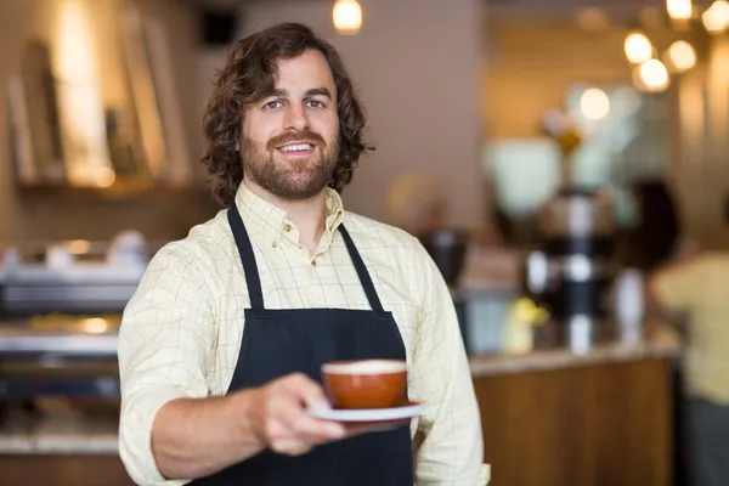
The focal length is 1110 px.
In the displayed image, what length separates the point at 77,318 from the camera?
10.8 ft

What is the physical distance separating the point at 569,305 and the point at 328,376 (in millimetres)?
3178

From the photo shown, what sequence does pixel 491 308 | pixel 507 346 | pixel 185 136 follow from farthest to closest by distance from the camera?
pixel 185 136
pixel 491 308
pixel 507 346

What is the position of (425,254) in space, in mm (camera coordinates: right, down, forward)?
(117, 22, 2115)

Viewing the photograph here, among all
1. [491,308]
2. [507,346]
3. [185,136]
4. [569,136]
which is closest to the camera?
[507,346]

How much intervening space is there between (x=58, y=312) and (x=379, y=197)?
4.65 metres

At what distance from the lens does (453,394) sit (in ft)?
6.77

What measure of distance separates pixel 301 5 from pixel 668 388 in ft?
15.3

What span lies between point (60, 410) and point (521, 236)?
321 inches

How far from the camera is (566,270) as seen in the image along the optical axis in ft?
14.4

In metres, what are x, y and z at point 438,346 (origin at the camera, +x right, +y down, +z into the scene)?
(0.14, 0.19, 2.06)

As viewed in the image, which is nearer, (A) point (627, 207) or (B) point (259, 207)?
(B) point (259, 207)

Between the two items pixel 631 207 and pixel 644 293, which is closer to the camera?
pixel 644 293

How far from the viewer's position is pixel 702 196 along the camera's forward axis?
10086 millimetres

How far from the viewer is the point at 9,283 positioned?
335 cm

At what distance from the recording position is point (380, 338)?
191 cm

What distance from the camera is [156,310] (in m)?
1.71

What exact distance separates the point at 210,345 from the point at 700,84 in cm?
906

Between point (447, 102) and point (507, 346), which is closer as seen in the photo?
point (507, 346)

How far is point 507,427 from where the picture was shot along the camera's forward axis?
371cm

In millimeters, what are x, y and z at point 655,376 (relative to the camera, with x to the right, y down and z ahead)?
(1072, 490, 4090)

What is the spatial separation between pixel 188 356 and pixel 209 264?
21cm

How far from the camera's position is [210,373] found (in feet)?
5.90
